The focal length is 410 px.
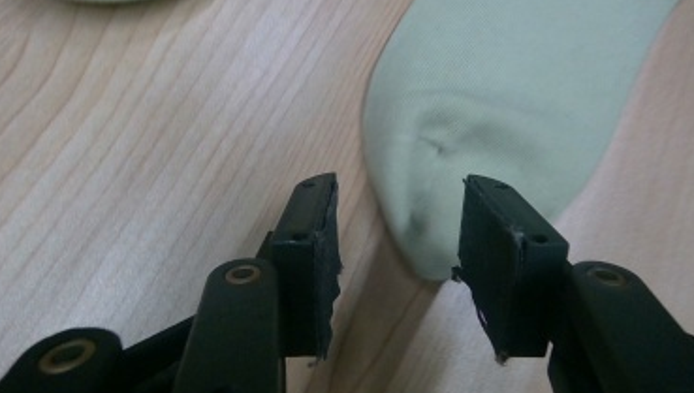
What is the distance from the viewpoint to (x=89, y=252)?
114 millimetres

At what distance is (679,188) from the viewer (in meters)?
0.128

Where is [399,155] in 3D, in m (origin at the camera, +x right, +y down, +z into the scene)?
(0.015, -0.012, 0.114)

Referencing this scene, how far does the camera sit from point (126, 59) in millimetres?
128

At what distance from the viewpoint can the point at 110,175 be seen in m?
0.119

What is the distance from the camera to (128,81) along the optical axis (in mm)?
126

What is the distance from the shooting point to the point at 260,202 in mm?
119

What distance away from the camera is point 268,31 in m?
0.132

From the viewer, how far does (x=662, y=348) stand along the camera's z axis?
51 millimetres

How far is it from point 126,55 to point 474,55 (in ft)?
0.358

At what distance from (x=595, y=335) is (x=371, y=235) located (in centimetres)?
7.0

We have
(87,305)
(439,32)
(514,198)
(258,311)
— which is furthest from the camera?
(439,32)

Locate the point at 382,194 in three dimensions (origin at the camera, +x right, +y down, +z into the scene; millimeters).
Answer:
(10, -1, 117)

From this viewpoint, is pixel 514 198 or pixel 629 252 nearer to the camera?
pixel 514 198

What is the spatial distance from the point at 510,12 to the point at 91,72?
136 millimetres

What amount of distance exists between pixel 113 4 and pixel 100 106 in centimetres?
3.5

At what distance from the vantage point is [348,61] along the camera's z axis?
131 mm

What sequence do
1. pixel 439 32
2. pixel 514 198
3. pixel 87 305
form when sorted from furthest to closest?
pixel 439 32 → pixel 87 305 → pixel 514 198

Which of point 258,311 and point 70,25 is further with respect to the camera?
point 70,25

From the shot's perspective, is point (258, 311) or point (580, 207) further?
point (580, 207)

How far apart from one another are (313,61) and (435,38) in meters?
0.040

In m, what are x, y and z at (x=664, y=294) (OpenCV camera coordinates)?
(0.097, 0.030, 0.119)

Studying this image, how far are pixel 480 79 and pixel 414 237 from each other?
54 millimetres
